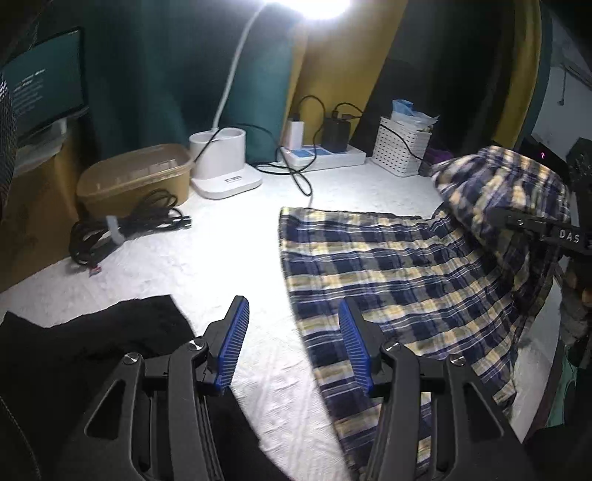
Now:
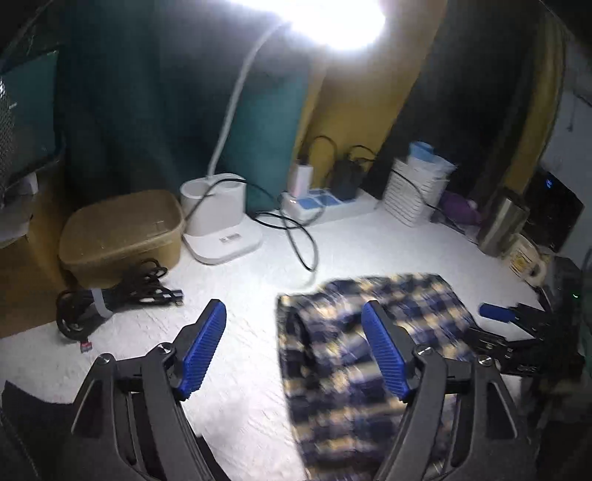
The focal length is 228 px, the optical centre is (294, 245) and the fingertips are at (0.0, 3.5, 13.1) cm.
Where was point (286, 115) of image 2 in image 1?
[278, 75]
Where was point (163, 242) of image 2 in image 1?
[175, 173]
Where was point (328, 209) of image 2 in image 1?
[321, 158]
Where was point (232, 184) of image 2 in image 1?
[234, 132]
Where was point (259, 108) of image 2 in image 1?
[255, 70]
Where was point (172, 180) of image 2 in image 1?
[181, 133]
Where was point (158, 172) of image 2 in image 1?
[169, 126]
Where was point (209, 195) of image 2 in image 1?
[214, 141]
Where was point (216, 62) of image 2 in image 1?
[218, 32]
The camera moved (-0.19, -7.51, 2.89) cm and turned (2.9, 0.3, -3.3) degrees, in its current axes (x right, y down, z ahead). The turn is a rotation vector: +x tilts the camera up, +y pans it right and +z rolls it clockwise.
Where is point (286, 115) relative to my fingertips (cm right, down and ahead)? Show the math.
Same point in image 1: (278, 75)
Lens distortion: too large to triangulate
Depth ~ 22.7 cm
Right of the camera ~ -1.0 cm
Down from the camera ~ -14.6 cm
From the fingertips = (right, down, depth) - fingertips = (-1.0, -14.6, 22.7) - (0.0, 3.5, 13.1) = (-1.0, -18.1, 9.6) cm
Would closing now pinch that exact spot? no
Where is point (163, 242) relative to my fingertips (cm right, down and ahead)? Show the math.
Same point in image 1: (175, 173)
Lens distortion: too large to triangulate
Depth ~ 20.4 cm
Right of the camera ~ -13.3 cm
Down from the camera ~ -0.3 cm
From the fingertips = (right, down, depth) - fingertips = (-13.3, -0.3, 20.4) - (0.0, 3.5, 13.1) = (-13.3, -3.8, 7.3) cm
Would closing now pinch that exact spot? no
